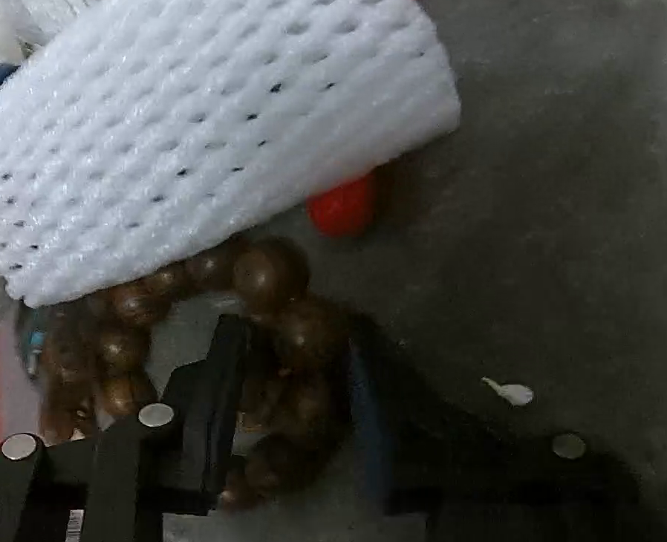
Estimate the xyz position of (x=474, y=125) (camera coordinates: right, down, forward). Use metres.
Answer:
(0.032, -0.031, 0.094)

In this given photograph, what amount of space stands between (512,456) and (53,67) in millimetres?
118

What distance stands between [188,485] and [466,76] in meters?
0.101

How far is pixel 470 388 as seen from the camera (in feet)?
0.299

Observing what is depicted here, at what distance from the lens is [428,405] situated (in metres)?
0.086

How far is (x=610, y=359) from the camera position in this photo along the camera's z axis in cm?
7.5

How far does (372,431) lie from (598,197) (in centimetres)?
6.2

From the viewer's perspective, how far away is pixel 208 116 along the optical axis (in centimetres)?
7.9

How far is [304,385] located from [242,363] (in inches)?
0.69

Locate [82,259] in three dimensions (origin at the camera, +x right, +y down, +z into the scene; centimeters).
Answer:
(-5.4, -0.1, 8.9)

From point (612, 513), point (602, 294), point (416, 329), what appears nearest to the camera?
point (612, 513)

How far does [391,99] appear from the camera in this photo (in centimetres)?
7.9

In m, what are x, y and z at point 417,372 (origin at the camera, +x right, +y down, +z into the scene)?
(0.018, 0.022, 0.094)

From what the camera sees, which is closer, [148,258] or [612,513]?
[612,513]

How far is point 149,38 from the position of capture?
7.4 centimetres

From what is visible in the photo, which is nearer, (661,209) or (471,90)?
(661,209)

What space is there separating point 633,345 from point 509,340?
26 millimetres

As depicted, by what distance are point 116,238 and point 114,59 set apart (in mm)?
37

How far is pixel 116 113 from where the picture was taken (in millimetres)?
78

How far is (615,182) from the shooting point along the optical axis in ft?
0.252

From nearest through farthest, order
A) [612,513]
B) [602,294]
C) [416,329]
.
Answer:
1. [612,513]
2. [602,294]
3. [416,329]

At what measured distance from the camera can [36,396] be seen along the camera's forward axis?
0.219m

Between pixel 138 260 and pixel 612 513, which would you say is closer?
pixel 612 513
